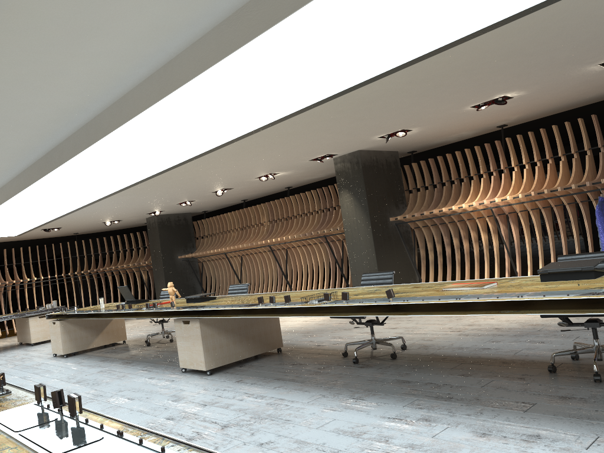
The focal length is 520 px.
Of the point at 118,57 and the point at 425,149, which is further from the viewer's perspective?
the point at 425,149

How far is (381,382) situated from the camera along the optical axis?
14.6ft

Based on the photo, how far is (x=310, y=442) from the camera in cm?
332

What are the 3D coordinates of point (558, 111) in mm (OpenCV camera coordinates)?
(4053, -1668, 8252)

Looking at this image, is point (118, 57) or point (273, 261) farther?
point (273, 261)

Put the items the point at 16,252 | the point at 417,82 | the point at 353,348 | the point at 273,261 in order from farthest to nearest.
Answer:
the point at 16,252
the point at 273,261
the point at 353,348
the point at 417,82

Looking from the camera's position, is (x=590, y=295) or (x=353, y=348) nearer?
(x=590, y=295)

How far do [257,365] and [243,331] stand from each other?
44 cm

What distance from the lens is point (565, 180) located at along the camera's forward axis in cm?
781

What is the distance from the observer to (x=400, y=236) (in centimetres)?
944

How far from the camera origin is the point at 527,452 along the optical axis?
2.73 metres

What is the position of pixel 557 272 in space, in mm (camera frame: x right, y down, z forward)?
(1736, 372, 3559)

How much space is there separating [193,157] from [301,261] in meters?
6.35

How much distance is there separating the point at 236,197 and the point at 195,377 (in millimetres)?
7768

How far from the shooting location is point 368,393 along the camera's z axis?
421 centimetres

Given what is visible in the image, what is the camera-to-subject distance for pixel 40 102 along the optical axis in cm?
441

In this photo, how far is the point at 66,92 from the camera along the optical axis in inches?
168

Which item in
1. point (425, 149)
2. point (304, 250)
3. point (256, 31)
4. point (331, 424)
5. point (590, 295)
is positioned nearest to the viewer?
point (590, 295)

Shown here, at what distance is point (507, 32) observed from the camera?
4412mm

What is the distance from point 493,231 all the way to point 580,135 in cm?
532

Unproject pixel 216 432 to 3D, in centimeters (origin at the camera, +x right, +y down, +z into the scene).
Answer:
(-62, 156, 381)

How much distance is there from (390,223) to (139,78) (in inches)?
236

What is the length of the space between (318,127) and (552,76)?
2.84 meters
